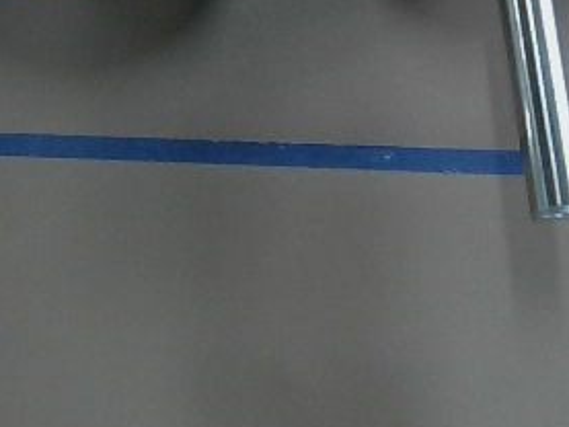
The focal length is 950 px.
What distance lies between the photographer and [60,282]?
0.404 metres

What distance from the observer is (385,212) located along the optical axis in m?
0.382

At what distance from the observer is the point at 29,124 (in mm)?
403

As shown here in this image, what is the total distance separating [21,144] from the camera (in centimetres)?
40.4

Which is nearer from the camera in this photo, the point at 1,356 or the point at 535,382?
the point at 535,382

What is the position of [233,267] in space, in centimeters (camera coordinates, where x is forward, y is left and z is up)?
(39.3, 2.1, -2.2)

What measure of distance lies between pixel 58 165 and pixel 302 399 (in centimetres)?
14.0

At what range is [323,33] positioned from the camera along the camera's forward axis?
38.2 cm

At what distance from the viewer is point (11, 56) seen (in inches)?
15.85

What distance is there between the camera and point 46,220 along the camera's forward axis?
40.4cm

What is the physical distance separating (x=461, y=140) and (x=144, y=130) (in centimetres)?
13.0

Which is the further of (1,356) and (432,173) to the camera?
(1,356)

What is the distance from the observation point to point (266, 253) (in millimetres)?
390

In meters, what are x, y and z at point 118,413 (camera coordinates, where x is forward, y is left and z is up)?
(0.403, 0.068, -0.082)

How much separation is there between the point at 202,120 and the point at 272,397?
0.380 feet

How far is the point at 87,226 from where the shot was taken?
40.1 centimetres

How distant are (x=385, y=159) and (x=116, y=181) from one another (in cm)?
11.2

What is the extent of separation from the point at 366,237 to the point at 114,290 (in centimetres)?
10.7

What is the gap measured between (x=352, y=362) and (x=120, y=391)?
3.81 inches

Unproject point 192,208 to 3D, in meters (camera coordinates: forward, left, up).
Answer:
(0.394, 0.038, 0.002)
